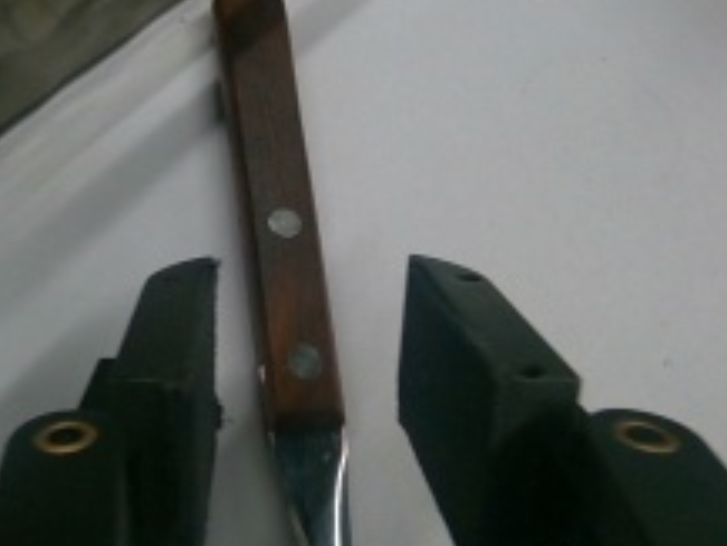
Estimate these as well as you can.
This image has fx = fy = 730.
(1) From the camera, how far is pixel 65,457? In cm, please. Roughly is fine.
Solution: 6 cm
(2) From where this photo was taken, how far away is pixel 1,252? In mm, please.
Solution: 125 mm
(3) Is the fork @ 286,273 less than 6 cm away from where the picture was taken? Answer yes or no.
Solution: no
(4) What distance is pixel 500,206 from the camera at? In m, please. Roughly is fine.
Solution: 0.16 m
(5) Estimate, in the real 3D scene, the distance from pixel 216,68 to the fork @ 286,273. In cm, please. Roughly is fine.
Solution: 6 cm
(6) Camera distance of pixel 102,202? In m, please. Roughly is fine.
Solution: 0.14 m
